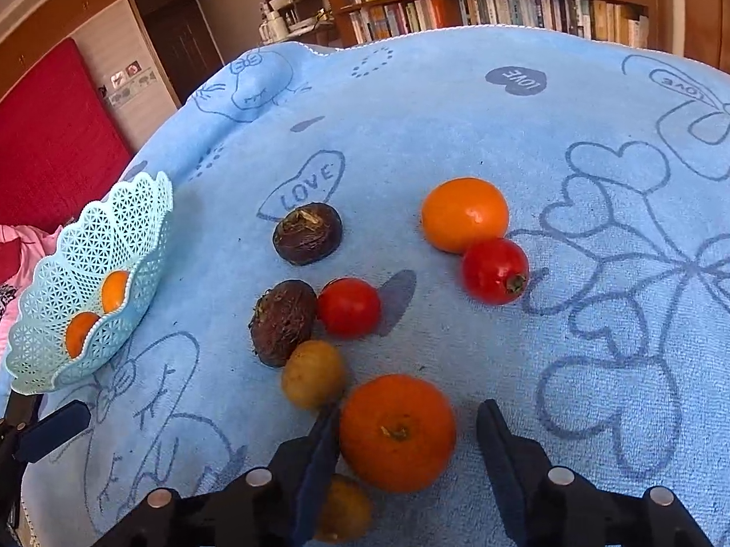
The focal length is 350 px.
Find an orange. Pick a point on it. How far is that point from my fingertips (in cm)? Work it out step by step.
Where the fingertips would meet: pixel (412, 416), depth ≈ 12.9 cm
Orange: pixel (398, 431), depth ≈ 9.8 cm
Forward = object depth − fingertip depth = 9.8 − 12.9 = -3.1 cm
Right of the fingertips ≈ -0.4 cm
Down from the fingertips ≈ -0.4 cm
Distance = √(forward² + right² + down²) = √((-3.1)² + (-0.4)² + (-0.4)²) = 3.2 cm
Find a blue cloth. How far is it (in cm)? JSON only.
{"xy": [684, 341], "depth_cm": 11.7}
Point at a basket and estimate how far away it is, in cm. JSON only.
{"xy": [122, 230], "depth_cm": 25.0}
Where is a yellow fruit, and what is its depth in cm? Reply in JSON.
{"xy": [313, 382], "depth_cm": 12.6}
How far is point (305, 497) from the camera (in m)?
0.075
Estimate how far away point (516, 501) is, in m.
0.073
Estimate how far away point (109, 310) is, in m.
0.180
